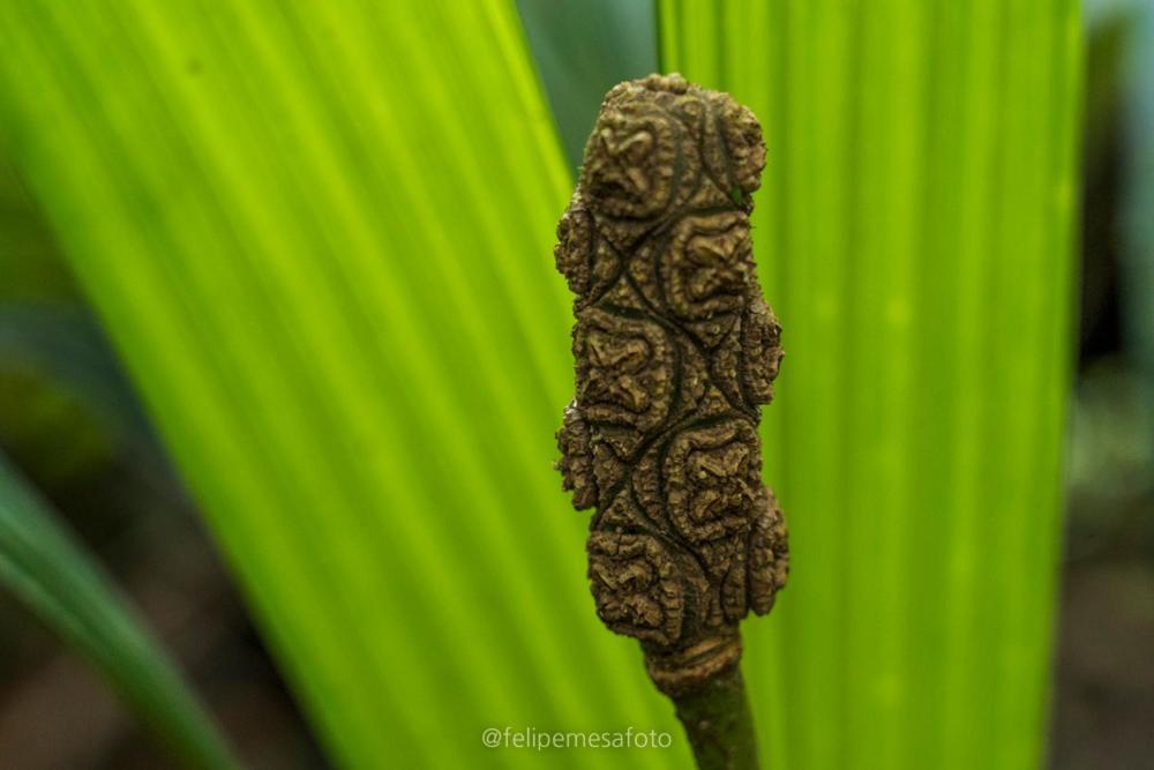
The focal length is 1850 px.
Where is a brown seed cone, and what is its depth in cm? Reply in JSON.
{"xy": [669, 375], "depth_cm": 19.1}
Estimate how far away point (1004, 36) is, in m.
0.252
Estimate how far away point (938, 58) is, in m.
0.255
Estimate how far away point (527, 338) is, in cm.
26.3
